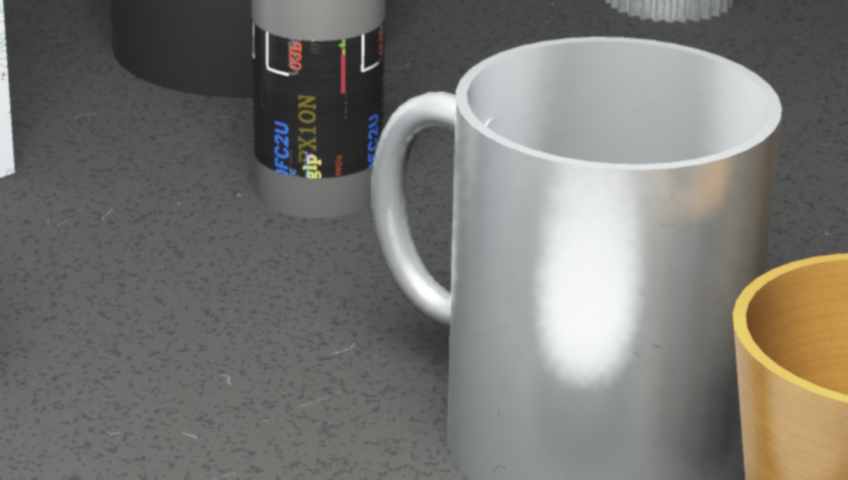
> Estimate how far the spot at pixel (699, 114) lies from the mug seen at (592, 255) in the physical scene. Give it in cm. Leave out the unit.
8.1
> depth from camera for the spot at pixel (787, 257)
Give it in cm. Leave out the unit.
78.4
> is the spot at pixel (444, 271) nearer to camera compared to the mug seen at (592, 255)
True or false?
False.
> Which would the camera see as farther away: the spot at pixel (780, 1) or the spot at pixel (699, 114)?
spot at pixel (780, 1)
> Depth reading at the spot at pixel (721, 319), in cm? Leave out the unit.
62.5
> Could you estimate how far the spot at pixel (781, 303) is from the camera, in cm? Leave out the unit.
60.0
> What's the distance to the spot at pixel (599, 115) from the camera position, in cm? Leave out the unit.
67.9
